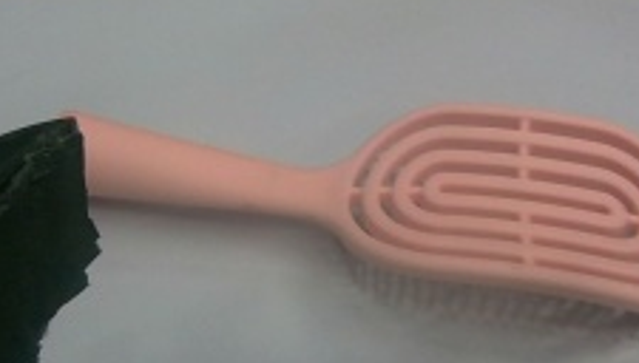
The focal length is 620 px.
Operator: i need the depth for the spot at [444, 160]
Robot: 20.6 cm.
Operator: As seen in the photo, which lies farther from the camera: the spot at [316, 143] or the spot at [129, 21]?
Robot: The spot at [129, 21].
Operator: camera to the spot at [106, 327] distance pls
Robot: 20.6 cm.
